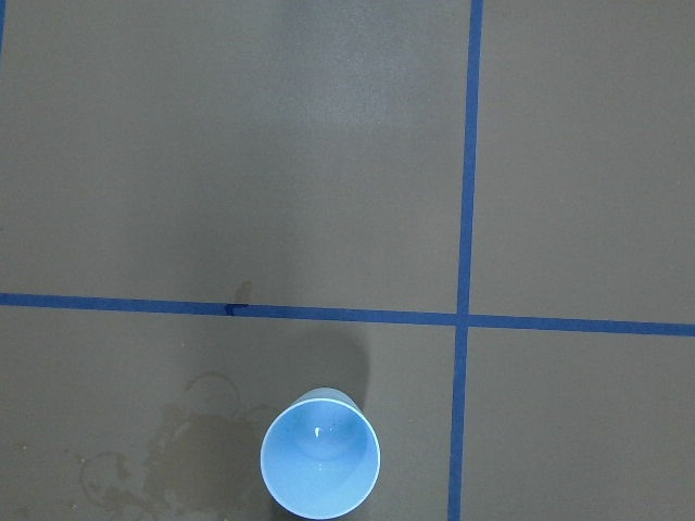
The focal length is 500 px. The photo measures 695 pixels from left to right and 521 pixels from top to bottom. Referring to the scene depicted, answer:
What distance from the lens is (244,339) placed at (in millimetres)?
406

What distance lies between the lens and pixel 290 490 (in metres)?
0.338

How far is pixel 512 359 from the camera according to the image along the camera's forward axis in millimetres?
409

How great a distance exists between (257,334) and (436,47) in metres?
0.280

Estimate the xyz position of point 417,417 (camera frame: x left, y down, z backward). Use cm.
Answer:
(-5.7, 12.9, -40.6)

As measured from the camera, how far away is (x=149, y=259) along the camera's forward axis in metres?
0.407

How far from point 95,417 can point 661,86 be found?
0.541 meters

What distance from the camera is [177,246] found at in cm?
40.8

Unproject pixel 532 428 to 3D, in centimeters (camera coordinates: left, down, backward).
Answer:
(-15.0, 13.8, -40.7)

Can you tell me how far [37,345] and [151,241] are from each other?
0.406 feet

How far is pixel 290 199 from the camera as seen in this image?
411 millimetres

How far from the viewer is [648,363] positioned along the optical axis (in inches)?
16.16

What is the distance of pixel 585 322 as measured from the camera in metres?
0.411

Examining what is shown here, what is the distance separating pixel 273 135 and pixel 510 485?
0.345 m

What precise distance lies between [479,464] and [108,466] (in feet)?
0.979

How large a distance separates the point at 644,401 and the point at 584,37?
30.7cm

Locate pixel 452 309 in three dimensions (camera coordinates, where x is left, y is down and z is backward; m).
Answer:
(-0.085, 0.042, -0.410)

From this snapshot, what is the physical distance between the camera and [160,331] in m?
0.405
